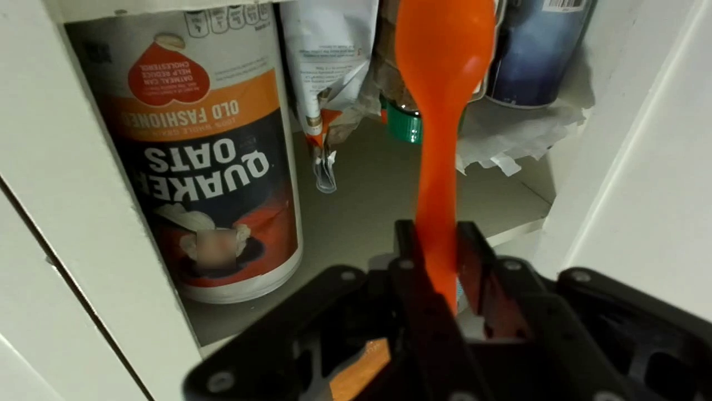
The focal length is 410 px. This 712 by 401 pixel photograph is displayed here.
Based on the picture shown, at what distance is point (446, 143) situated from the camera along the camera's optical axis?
16.7 centimetres

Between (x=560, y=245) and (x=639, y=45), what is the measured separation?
23.7 cm

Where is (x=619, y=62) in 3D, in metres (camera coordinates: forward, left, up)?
(0.357, -0.228, 0.122)

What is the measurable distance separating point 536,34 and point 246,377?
401 millimetres

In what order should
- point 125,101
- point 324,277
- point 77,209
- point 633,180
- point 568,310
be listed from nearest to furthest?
point 568,310
point 324,277
point 77,209
point 125,101
point 633,180

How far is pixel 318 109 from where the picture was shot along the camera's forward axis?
31.8cm

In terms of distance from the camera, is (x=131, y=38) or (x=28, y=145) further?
(x=131, y=38)

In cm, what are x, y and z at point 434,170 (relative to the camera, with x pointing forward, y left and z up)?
(16.5, -3.1, 1.3)

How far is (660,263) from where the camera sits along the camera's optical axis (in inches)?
14.96

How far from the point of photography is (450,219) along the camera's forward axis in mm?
164

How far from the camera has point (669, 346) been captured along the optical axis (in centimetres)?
9.7

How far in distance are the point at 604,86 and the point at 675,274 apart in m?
0.189

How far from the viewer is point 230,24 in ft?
0.774

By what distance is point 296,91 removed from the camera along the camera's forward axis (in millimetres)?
312

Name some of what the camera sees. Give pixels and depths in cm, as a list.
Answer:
- orange spoon [441,72]: 16.2 cm

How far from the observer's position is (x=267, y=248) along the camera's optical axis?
0.343m

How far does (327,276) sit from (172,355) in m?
0.253

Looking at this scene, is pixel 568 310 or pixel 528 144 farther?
pixel 528 144
